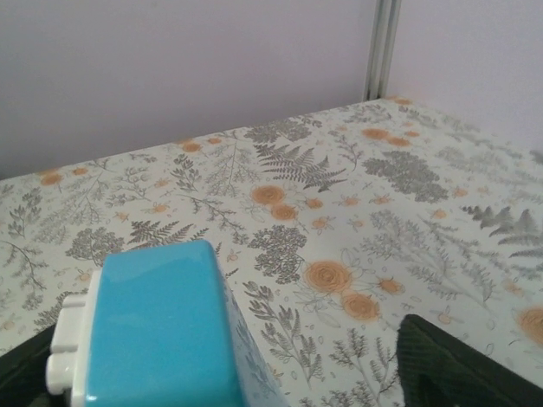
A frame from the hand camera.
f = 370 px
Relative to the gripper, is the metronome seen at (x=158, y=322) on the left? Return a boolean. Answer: True
